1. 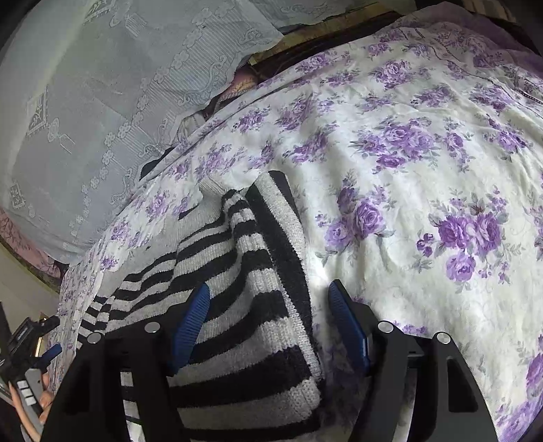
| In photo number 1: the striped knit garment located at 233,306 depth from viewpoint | 4.3 inches. |
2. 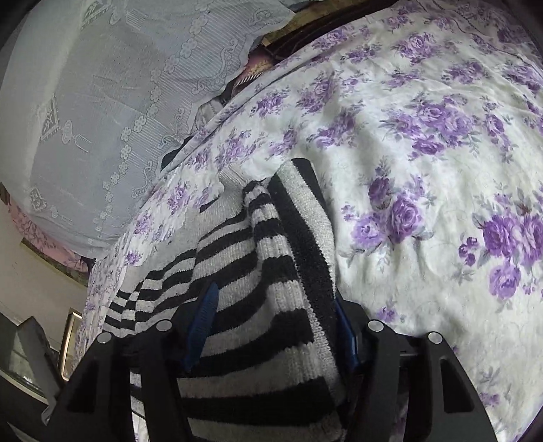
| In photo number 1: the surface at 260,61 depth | 16.1 inches. |
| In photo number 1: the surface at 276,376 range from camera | 2.7 inches. |
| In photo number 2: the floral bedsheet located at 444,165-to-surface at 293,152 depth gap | 4.7 inches. |
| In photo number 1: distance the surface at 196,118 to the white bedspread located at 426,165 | 21.4 inches. |
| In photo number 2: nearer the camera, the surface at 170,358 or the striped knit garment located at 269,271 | The surface at 170,358. |
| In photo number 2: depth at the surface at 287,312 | 3.3 inches. |
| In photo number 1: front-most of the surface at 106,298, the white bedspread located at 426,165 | The white bedspread located at 426,165. |
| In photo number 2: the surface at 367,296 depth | 3.4 inches. |
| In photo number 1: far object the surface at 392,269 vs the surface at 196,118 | The surface at 196,118. |
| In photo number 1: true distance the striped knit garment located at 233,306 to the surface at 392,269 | 3.3 inches. |
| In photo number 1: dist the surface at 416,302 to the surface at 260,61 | 21.2 inches. |
